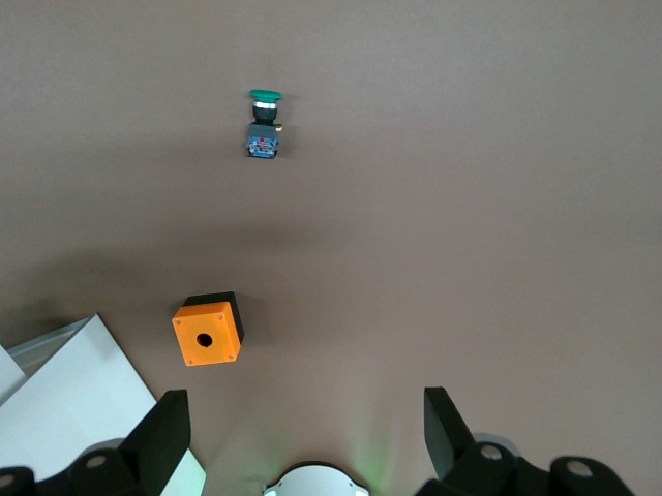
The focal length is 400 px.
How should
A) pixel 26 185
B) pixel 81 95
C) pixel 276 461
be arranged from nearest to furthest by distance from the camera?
pixel 81 95, pixel 26 185, pixel 276 461

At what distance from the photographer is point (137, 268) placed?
1.873 feet

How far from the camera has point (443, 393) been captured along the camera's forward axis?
0.140 meters

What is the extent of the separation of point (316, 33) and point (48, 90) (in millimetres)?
335

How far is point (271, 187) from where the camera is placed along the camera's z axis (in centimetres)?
53.2

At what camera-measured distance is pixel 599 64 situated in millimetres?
480

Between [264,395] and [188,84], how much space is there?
47.5cm

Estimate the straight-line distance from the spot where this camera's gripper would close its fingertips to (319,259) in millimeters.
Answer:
408

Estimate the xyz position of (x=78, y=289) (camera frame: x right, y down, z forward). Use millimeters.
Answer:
(-374, 59, 581)

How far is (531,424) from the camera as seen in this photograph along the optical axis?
0.679 meters

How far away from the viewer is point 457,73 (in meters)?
0.483

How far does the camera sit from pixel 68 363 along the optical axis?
50.5 cm

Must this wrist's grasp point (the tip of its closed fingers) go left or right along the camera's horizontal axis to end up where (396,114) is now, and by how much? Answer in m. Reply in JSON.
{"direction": "right", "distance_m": 0.090}

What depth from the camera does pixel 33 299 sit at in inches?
23.03

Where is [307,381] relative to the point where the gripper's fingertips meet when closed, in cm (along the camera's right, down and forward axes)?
(-3.1, 15.3, 48.0)

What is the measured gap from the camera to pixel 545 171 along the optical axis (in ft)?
1.726

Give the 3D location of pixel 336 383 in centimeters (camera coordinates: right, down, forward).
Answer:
(0.5, 21.7, 64.6)

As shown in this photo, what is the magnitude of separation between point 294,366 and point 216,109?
39.4 centimetres

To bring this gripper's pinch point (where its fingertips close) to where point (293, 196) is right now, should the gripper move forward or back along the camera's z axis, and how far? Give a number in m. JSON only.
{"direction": "forward", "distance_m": 0.373}

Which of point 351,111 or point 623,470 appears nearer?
point 351,111

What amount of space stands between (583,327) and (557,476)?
618mm

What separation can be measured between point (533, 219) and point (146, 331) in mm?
588

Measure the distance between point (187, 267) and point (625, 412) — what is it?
75.3cm

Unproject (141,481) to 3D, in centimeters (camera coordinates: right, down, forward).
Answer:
(-5.5, 6.6, 11.3)

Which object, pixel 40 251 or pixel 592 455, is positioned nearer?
pixel 40 251

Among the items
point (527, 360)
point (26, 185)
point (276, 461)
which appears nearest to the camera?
point (26, 185)
